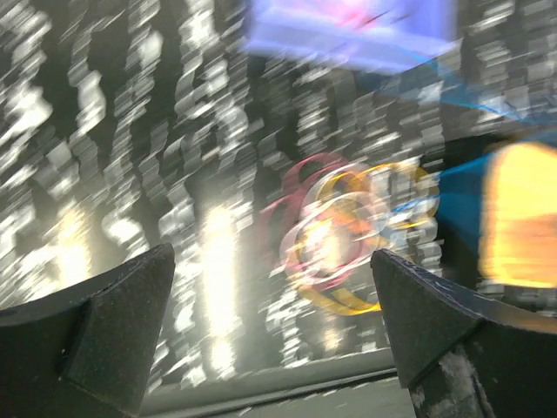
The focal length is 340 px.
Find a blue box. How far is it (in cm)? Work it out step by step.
Pixel: (387, 37)
Endpoints: (246, 37), (453, 37)
Size in the image = 453 − 246 = 207 px
Physical size ≈ 23.8 cm
Distance = focal length × physical size / size in the image = 340 × 23.8 / 207 = 39.1 cm
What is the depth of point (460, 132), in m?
0.492
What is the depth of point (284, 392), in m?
0.419
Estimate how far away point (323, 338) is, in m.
0.429
